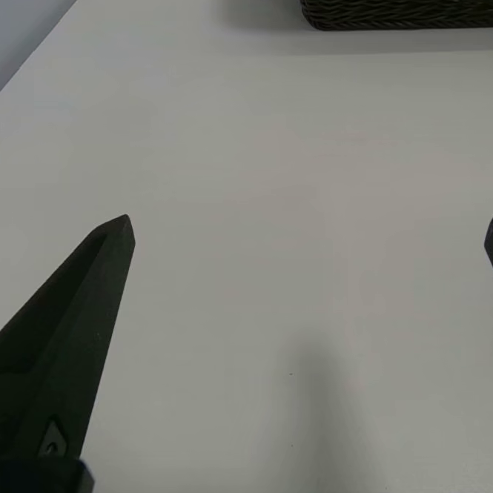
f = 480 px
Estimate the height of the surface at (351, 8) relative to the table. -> It's 2.0 centimetres up.
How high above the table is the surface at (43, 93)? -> Its height is 0.0 centimetres.
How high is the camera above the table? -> The camera is at 17.5 centimetres.
